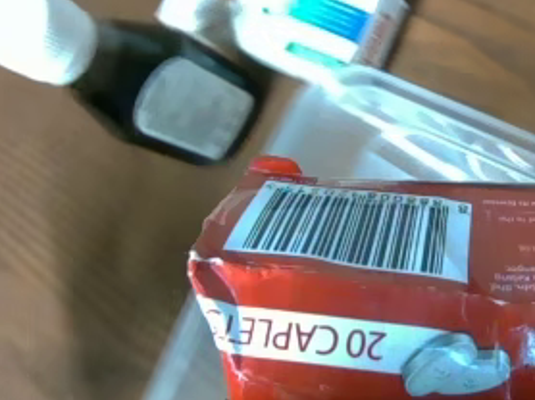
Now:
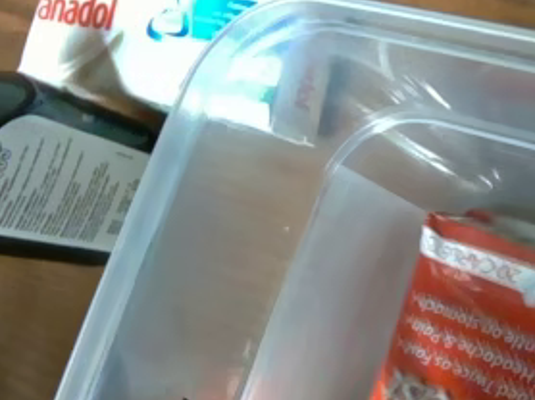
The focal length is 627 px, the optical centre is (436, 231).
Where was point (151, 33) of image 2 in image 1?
[265, 11]
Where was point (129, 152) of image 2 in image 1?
[235, 91]
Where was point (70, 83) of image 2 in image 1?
[199, 34]
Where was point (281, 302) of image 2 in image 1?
hidden
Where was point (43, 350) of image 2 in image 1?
[149, 221]
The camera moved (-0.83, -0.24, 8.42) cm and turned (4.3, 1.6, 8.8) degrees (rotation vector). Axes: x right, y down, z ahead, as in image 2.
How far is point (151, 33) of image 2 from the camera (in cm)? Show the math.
Match in image 1: (265, 11)
Lens distortion: small
Without the rotation = (265, 11) rotated by (-4.3, -1.6, -8.8) degrees = (222, 90)
Disparity in x = 222 - 151 = 71 px
Pixels from centre = 222 - 436 = -214 px
Depth = (focal length * move right - pixels from centre * move ahead) / disparity = (627 * (-0.83) - (-214) * 8.42) / 71 = (-520.41 - (-1801.88)) / 71 = 1281.47 / 71 = 18.0 cm
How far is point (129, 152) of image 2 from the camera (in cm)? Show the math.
Match in image 1: (235, 91)
Lens distortion: small
Without the rotation = (235, 91) rotated by (-4.3, -1.6, -8.8) degrees = (203, 172)
Disparity in x = 203 - 129 = 74 px
Pixels from centre = 203 - 436 = -233 px
Depth = (focal length * move right - pixels from centre * move ahead) / disparity = (627 * (-0.83) - (-233) * 8.42) / 74 = (-520.41 - (-1961.86)) / 74 = 1441.45 / 74 = 19.5 cm
